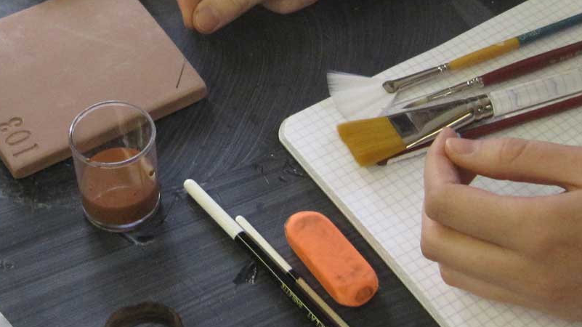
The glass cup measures 3.8 cm across.
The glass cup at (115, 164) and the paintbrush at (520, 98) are 20.3 cm apart.
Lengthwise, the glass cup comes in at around 6.1 cm.
